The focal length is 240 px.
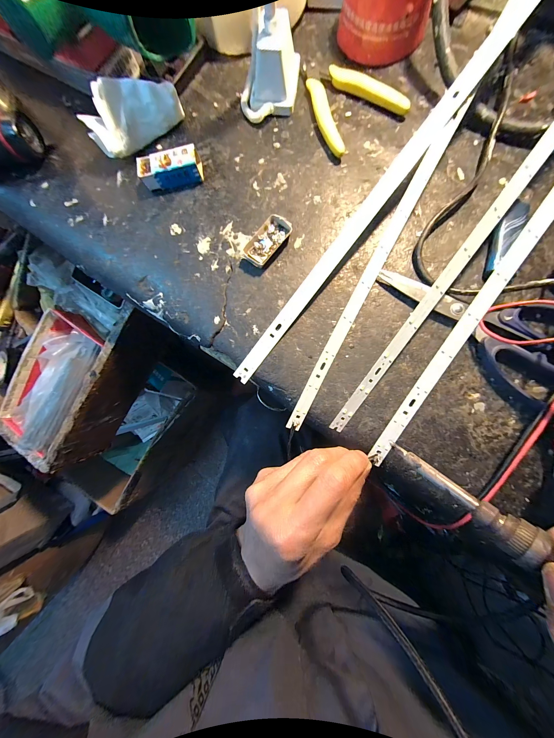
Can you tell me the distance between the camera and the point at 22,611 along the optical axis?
24.78 inches

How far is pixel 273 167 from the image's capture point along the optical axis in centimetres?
24.3

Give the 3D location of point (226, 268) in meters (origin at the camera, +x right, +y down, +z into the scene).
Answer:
(-0.050, -0.100, 0.238)

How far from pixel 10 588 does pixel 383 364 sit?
1087 mm

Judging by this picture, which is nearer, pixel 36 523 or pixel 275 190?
pixel 275 190

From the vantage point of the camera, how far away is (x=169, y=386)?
792mm

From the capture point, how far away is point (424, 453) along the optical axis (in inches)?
8.11

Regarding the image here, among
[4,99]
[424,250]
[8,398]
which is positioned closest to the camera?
[424,250]

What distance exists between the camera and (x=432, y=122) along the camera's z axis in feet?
0.64

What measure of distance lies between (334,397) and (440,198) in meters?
0.21

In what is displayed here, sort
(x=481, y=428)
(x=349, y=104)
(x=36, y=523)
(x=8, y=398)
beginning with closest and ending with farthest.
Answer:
(x=481, y=428) → (x=349, y=104) → (x=8, y=398) → (x=36, y=523)

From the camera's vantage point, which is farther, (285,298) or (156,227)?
(156,227)

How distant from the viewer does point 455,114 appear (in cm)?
19.8

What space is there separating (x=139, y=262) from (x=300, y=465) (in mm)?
257

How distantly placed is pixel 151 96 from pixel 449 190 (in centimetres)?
30.6

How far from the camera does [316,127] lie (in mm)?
245

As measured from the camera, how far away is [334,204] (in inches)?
9.21

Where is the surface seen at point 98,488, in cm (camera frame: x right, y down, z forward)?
(-61.8, 41.6, 82.9)

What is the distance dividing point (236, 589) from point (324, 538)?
91mm

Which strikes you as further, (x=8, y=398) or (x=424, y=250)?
(x=8, y=398)

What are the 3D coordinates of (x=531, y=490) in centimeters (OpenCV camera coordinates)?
(20.7, 9.9, 19.5)

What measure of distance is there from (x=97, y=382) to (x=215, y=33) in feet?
1.44

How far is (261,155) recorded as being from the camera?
0.807 ft
